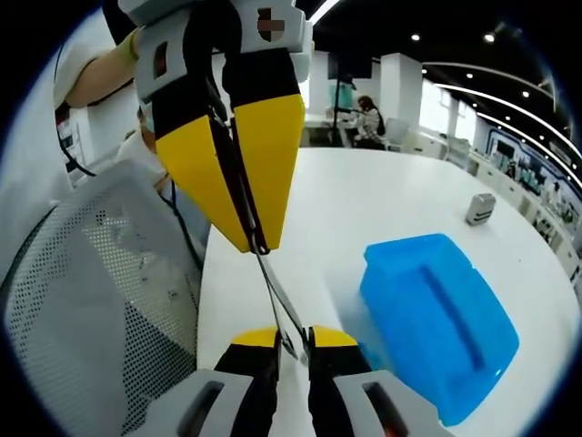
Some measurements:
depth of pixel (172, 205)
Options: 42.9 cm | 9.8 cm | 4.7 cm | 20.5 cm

20.5 cm

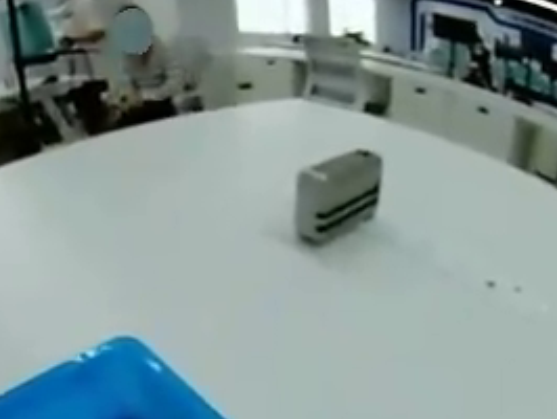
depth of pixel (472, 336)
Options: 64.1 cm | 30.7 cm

30.7 cm

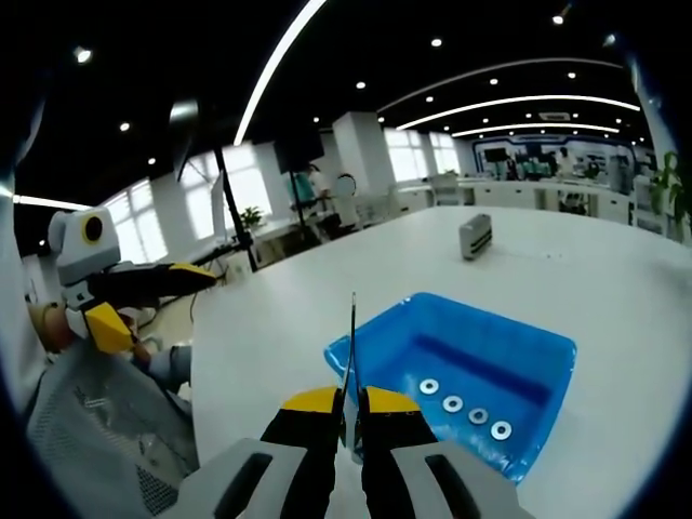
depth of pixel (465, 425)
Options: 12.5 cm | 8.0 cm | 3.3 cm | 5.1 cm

12.5 cm

